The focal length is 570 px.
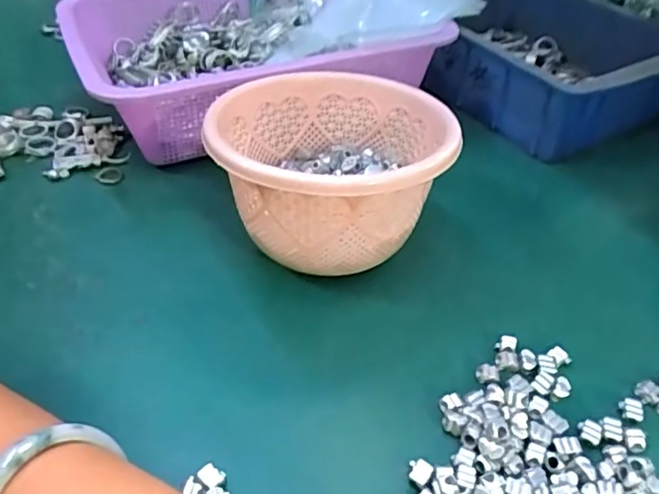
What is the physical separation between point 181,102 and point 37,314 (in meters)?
0.175

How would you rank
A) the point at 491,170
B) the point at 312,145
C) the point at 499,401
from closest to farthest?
1. the point at 499,401
2. the point at 312,145
3. the point at 491,170

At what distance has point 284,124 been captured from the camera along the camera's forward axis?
40.9cm

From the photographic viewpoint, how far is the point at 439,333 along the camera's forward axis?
339 millimetres

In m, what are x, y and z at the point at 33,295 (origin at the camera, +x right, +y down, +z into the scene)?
(-0.182, 0.030, 0.353)

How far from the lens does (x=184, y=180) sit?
44.7 centimetres

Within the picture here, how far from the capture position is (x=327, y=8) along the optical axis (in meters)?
0.611

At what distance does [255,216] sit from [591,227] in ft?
0.809

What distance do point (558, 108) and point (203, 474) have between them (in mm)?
365

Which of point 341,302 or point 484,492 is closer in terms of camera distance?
point 484,492

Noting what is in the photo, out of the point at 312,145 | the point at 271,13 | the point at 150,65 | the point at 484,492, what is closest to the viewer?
the point at 484,492

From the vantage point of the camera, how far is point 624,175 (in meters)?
0.464

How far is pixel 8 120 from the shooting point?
491 millimetres

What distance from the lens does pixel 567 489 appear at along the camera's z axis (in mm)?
259

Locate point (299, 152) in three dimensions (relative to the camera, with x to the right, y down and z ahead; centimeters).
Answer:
(-2.1, -6.8, 41.3)

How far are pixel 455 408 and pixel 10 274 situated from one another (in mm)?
279

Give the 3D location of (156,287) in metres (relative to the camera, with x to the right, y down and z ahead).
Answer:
(-0.110, 0.026, 0.364)

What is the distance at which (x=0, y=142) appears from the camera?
44.7cm

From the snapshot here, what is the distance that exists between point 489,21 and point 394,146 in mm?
320

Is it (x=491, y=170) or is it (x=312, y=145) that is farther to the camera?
(x=491, y=170)

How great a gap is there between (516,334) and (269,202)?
0.162 metres

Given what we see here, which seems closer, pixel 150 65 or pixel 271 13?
pixel 150 65

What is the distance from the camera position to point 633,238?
0.407 m
